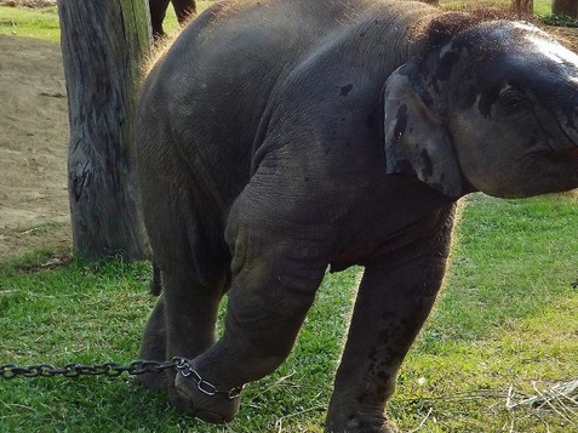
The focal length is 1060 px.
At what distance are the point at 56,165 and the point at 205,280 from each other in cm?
485

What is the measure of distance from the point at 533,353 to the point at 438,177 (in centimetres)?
178

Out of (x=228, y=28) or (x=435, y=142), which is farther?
(x=228, y=28)

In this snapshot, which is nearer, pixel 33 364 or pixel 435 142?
pixel 435 142

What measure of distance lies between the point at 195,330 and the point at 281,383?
1.59 feet

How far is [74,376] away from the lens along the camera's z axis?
13.5 ft

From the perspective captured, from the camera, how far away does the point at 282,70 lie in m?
3.85

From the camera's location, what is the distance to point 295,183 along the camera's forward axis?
11.4 ft

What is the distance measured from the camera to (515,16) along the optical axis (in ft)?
11.6

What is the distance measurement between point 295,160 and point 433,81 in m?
0.52

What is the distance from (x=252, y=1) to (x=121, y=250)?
99.7 inches

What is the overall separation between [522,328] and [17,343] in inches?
94.7

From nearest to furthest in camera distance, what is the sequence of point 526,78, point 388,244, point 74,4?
point 526,78, point 388,244, point 74,4

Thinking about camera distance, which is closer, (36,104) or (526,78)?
(526,78)

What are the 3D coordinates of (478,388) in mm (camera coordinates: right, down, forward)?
(781, 709, 4397)

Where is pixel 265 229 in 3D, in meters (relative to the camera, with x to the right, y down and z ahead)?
(-0.07, 0.04, 3.50)

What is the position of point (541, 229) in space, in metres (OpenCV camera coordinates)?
(1.64, 0.09, 6.89)

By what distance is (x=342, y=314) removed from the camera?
5.53m

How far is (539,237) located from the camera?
6.71 meters

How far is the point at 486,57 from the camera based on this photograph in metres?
3.23

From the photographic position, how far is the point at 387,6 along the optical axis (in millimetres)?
3776

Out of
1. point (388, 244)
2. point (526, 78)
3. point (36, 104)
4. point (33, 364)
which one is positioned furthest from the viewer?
point (36, 104)

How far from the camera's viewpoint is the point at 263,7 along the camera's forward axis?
4119mm
